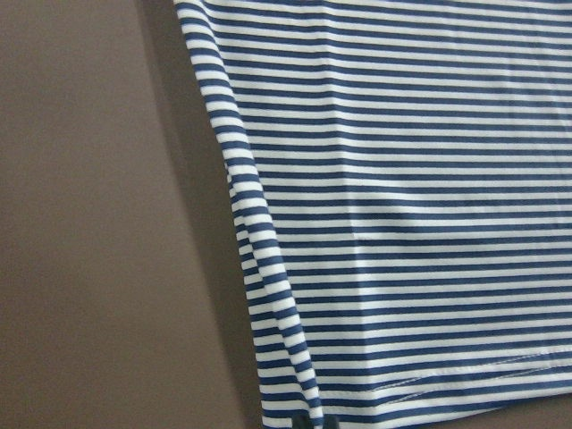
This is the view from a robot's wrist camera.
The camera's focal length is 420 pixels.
Tell me how far into the scene pixel (58, 18) sits, measured from the camera. [centimeters] Answer in JSON.

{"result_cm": 17.7}

Tell me how far into the scene pixel (422, 354) sits, measured from the camera. [centimeters] Answer in JSON.

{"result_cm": 19.2}

Tell me how far into the scene pixel (434, 332) sits, measured from the camera. [centimeters] Answer in JSON.

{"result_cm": 19.4}

Tell me how far into the scene pixel (340, 275) sits, measured from the camera. [centimeters] Answer in JSON.

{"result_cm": 18.8}

Tell me how far into the scene pixel (307, 307) sits, measured from the camera. [centimeters] Answer in JSON.

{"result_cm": 18.5}

Tell me how far into the scene pixel (435, 232) sits, measured from the camera. [centimeters] Answer in JSON.

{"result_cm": 19.8}

